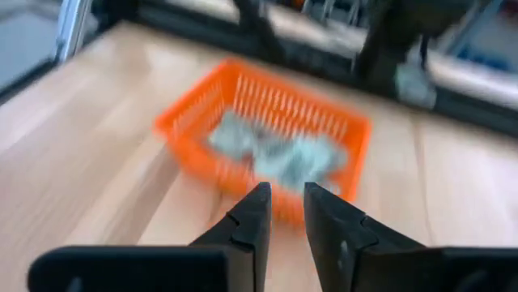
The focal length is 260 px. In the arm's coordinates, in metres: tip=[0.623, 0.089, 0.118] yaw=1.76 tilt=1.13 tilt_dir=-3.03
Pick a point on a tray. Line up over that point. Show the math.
Tray: pixel (267, 139)
Spot straight below the gripper: (250, 280)
Gap right in the picture: about 0.010 m
Gap up in the picture: about 0.128 m
Picture right, in the arm's axes = (cos(yaw), sin(yaw)) = (cos(1.76), sin(1.76)) = (-0.188, 0.982)
Picture up, in the arm's axes = (-sin(yaw), cos(yaw)) = (-0.982, -0.188)
Move = gap right * picture right + gap up * picture up = 0.010 * (-0.188, 0.982) + 0.128 * (-0.982, -0.188) = (-0.128, -0.014) m
New position = tip + move = (0.623, 0.089) + (-0.128, -0.014) = (0.495, 0.075) m
Length of the move = sqrt((-0.128)^2 + (-0.014)^2) = 0.129 m
Already lined up (within 0.02 m)? 0.129 >= 0.02, so no
